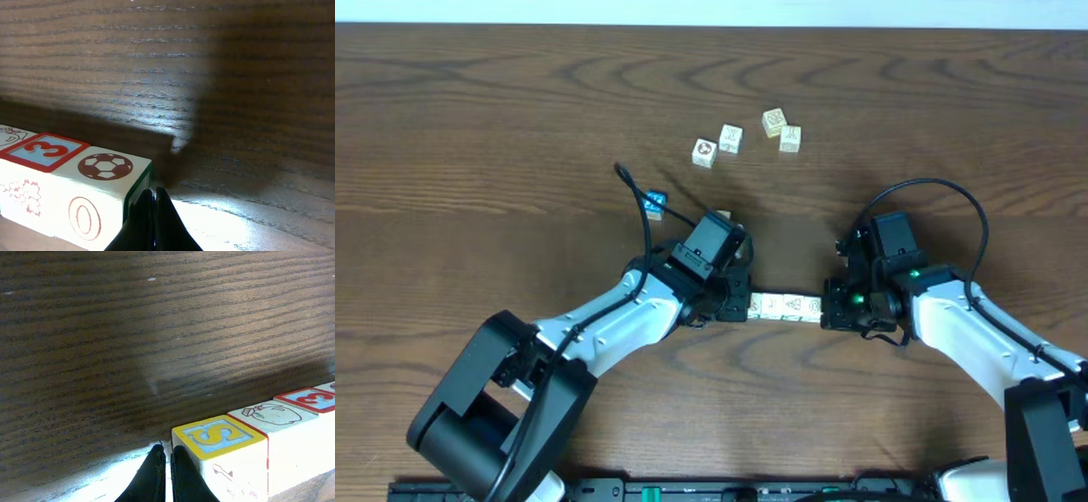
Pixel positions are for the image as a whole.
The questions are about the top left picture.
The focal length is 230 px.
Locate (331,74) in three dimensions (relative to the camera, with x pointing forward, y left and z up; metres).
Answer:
(0.073, -0.050, 0.016)

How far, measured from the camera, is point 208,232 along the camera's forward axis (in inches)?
4.00

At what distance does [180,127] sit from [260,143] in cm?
3.0

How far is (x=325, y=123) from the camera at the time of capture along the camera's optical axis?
0.077 meters

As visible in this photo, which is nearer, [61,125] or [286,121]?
[286,121]

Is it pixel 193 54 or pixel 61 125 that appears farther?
pixel 61 125

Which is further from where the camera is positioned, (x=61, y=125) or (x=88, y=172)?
(x=61, y=125)

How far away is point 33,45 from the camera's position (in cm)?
9.8

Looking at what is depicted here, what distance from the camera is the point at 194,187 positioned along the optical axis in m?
0.097

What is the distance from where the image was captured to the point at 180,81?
0.281ft

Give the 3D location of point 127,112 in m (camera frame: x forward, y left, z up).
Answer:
(0.095, 0.017, 0.006)

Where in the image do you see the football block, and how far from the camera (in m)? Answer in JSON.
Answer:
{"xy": [105, 167], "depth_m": 0.088}

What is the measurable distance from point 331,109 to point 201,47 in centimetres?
4.6

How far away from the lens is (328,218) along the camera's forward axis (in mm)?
86

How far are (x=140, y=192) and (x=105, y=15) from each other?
7.1cm

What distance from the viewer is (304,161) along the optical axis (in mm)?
82

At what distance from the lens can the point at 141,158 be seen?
3.89 inches

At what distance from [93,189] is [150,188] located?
31mm
